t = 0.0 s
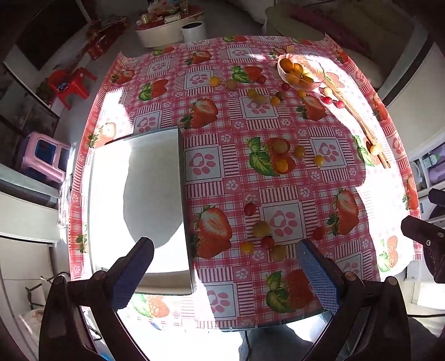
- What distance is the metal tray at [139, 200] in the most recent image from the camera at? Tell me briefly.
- Depth: 291 millimetres.
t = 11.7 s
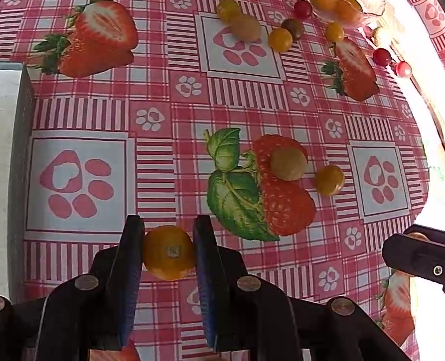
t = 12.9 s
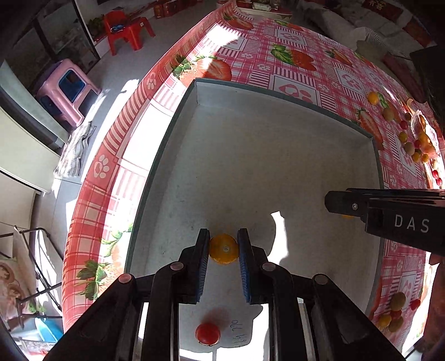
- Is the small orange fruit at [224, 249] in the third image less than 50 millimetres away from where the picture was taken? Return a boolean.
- False
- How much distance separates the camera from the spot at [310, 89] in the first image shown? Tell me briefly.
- Its depth is about 320 millimetres.
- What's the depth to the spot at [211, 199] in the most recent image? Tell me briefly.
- I'd estimate 140 millimetres.
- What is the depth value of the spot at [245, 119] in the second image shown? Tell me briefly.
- Roughly 227 millimetres.
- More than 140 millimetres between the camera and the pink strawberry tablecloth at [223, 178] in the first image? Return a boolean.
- True
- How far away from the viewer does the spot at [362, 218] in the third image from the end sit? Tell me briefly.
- 256 millimetres from the camera.
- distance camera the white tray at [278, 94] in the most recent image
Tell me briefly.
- The white tray at [278, 94] in the most recent image sits about 141 millimetres away.
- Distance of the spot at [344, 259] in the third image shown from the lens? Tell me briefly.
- I'd say 127 millimetres.
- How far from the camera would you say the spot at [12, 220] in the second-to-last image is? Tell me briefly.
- 133 millimetres or so.
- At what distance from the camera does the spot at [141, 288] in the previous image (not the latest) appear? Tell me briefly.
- The spot at [141, 288] in the previous image (not the latest) sits about 173 millimetres away.
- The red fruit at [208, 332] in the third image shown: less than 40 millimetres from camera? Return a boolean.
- False
